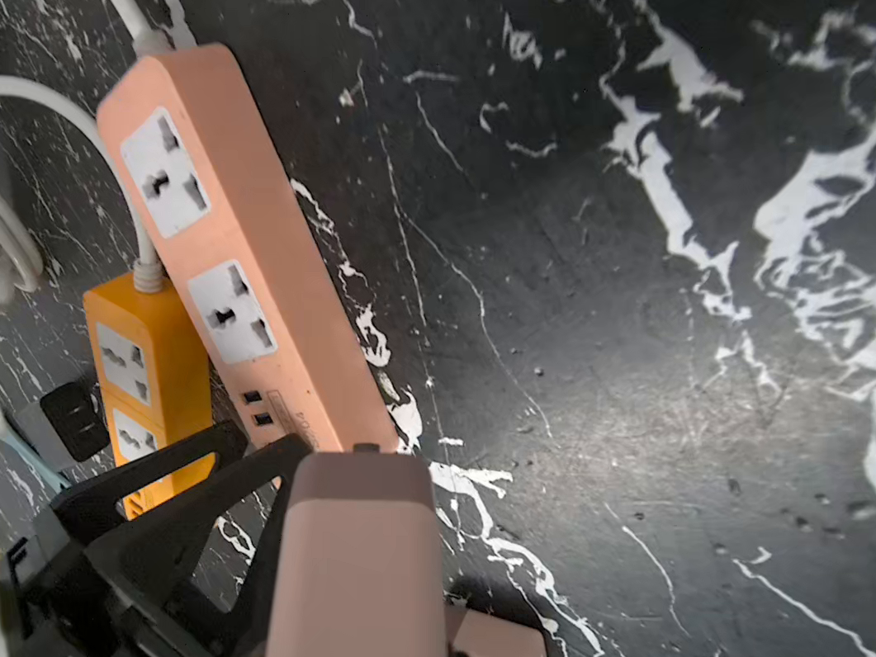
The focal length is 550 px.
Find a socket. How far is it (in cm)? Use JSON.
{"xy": [243, 238], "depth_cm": 18.3}
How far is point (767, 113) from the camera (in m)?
0.121
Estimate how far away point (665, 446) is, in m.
0.166
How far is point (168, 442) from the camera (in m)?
0.273
